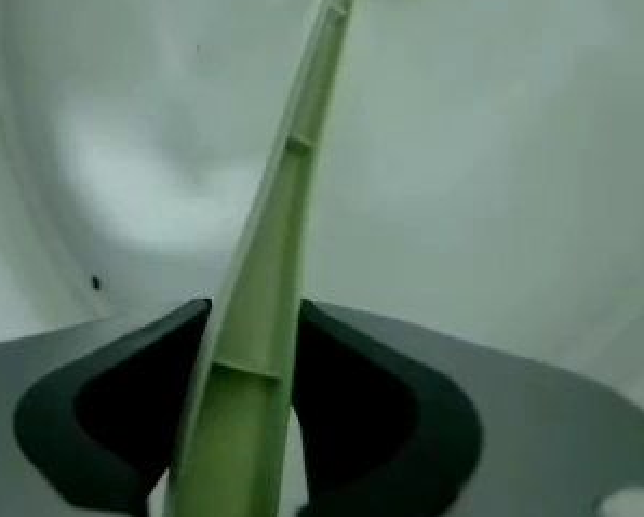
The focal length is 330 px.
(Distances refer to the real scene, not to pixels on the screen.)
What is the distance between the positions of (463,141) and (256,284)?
0.689ft

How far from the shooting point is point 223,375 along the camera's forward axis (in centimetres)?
10.1

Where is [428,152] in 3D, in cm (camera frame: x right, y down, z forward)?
(8.6, -7.8, 24.5)

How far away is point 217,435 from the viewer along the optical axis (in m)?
0.099

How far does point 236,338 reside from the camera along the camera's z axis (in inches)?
4.12

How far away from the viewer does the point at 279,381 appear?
106mm

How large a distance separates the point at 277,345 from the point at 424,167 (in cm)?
19.7

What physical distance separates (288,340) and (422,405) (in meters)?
0.049

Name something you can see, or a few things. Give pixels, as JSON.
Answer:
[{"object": "brush handle", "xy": [307, 113]}]

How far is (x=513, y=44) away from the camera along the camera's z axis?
193 millimetres

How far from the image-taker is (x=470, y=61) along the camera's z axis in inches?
8.16

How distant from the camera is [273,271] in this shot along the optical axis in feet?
0.359

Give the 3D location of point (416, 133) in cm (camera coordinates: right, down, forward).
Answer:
(7.6, -9.2, 23.8)

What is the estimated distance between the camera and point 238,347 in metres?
0.105
